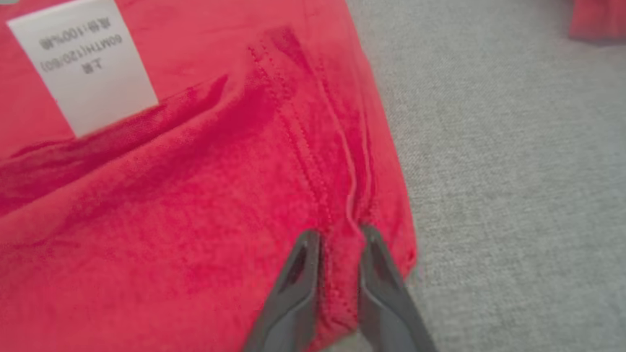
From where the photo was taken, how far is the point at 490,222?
0.10 meters

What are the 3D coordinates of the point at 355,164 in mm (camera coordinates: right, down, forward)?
(14, -3, 114)

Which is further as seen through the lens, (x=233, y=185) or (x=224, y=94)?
(x=224, y=94)

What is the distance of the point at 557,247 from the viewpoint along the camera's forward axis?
0.09 m

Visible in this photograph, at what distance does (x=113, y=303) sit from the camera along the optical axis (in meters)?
0.10

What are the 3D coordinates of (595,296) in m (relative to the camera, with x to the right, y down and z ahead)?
(0.074, 0.031, 0.085)

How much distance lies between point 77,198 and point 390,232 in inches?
4.08

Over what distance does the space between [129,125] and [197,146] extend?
0.03 m

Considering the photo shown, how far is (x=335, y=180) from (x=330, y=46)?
0.07m

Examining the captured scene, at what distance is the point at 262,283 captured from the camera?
0.10 meters

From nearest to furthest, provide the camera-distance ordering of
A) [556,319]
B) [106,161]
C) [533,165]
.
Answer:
[556,319], [533,165], [106,161]

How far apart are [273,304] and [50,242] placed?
89 mm

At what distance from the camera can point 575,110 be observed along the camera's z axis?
0.389ft

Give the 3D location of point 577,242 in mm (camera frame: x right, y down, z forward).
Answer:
(74, 18, 93)

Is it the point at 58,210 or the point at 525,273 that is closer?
the point at 525,273

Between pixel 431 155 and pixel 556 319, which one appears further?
pixel 431 155

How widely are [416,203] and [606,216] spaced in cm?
5.4

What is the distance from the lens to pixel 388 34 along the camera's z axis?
0.16m

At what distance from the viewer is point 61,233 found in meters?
0.12

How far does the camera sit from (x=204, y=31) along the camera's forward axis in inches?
7.11

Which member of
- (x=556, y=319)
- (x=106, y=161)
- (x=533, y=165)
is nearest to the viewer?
(x=556, y=319)

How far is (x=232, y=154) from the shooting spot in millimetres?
128

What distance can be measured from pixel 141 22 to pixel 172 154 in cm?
10.4
